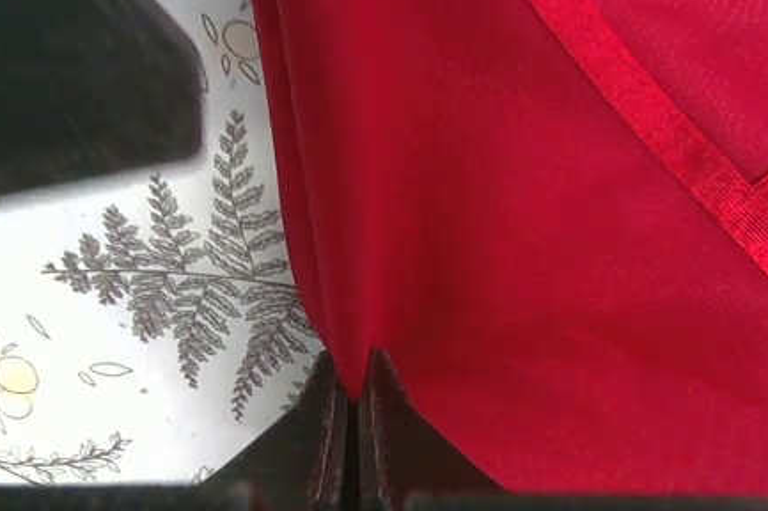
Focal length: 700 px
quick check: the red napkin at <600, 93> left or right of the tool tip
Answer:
The side of the gripper that the red napkin at <600, 93> is on is the right.
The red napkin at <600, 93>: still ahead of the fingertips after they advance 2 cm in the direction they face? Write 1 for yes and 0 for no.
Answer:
1
